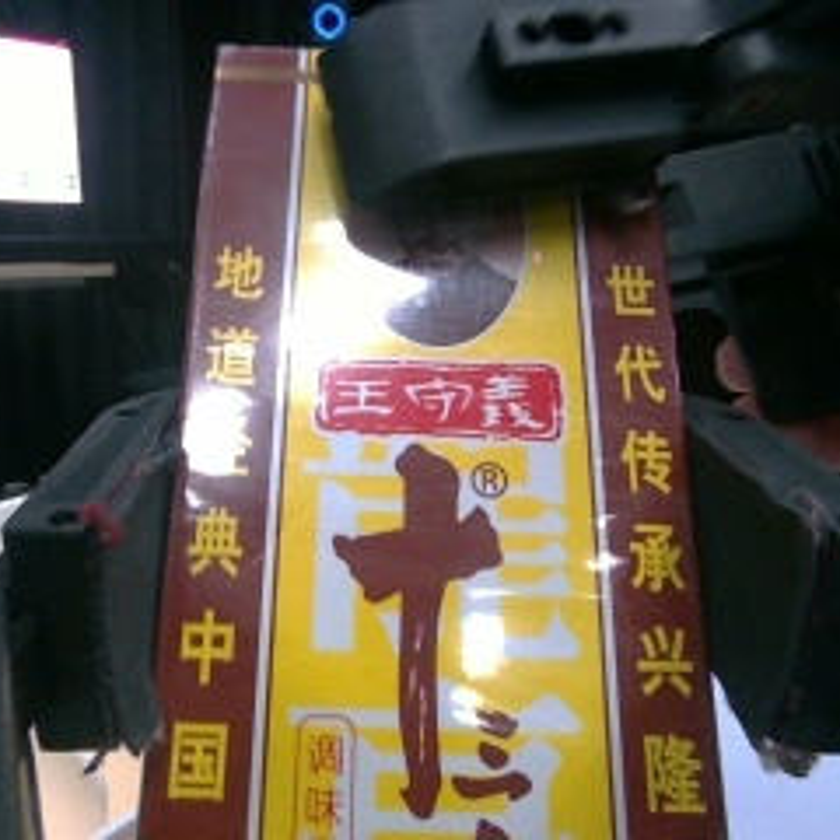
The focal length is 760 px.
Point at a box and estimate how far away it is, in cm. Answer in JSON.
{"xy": [435, 673], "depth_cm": 7.5}
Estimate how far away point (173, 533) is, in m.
0.08
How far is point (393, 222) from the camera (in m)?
0.09
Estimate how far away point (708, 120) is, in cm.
8.6
